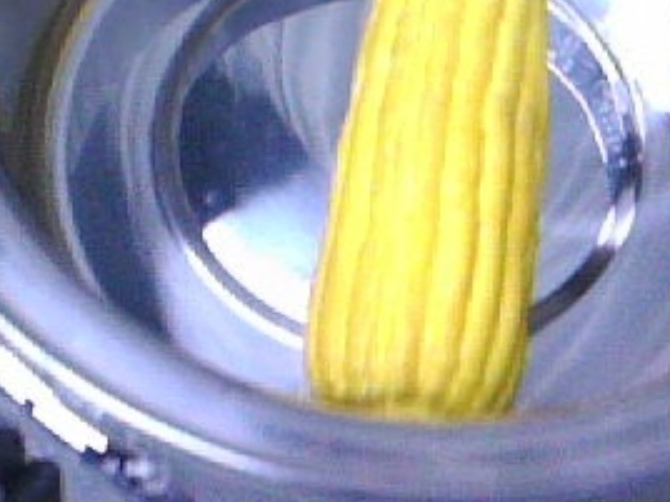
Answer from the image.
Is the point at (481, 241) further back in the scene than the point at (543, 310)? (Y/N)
N

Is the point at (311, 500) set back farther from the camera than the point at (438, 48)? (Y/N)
N

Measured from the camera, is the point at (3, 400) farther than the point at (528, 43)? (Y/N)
N

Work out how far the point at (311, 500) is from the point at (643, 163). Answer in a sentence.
A string stretched from the point at (311, 500) to the point at (643, 163) would measure 16.3 cm.

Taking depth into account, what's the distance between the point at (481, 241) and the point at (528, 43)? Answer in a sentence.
Measured in 3D, the distance from the point at (481, 241) to the point at (528, 43) is 5.5 cm.

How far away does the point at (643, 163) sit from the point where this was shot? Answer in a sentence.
The image puts the point at (643, 163) at a depth of 33.4 cm.

